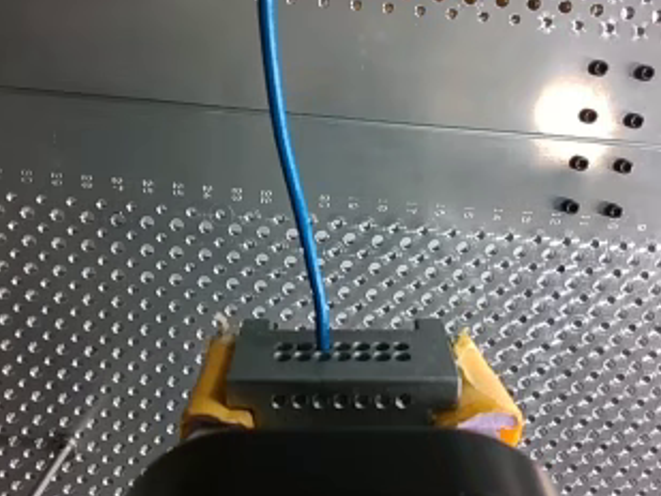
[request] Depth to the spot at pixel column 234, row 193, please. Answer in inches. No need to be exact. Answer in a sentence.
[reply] It's about 17 inches away.
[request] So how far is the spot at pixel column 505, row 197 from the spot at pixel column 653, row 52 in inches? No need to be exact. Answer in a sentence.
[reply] It comes to 5 inches.
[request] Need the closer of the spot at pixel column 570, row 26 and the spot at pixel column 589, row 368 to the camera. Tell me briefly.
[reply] Should be the spot at pixel column 570, row 26.
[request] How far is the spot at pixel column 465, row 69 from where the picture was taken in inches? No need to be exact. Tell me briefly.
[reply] Roughly 16 inches from the viewpoint.
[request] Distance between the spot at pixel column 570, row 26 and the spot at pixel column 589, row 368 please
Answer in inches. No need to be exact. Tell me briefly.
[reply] About 10 inches.
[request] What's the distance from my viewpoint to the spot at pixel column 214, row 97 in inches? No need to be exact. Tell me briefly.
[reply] 17 inches from the camera.
